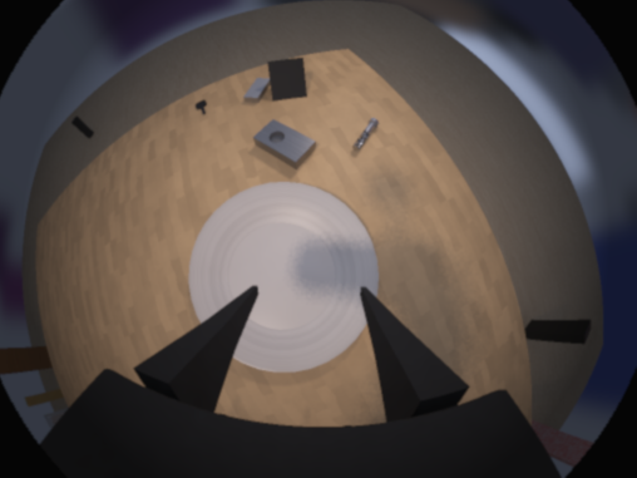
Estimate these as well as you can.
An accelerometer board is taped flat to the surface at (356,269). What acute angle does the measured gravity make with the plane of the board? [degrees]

~67°.

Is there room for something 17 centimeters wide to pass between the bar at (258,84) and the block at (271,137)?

No.

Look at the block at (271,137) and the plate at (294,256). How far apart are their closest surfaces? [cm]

~3 centimeters.

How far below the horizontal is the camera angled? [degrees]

~76°.

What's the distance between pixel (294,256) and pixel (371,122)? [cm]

~26 centimeters.

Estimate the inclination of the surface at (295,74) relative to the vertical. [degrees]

~37°.

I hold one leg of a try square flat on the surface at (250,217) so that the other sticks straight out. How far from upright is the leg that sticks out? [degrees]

~21°.

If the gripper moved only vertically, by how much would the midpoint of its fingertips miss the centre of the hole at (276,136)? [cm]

~23 centimeters.

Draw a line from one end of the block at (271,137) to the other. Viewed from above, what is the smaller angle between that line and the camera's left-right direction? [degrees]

~36°.

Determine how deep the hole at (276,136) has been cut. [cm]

~1 centimeter.

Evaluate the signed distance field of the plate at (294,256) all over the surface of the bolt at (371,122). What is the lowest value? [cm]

~10 centimeters.

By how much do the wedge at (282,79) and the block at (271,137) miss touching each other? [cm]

~7 centimeters.

